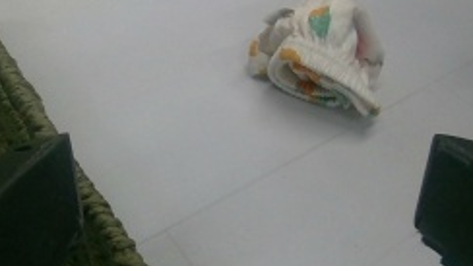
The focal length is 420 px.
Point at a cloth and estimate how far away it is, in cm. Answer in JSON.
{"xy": [316, 53], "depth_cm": 30.3}
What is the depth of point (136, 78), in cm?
33.1
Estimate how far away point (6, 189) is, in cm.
7.2
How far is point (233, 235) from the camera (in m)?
0.261
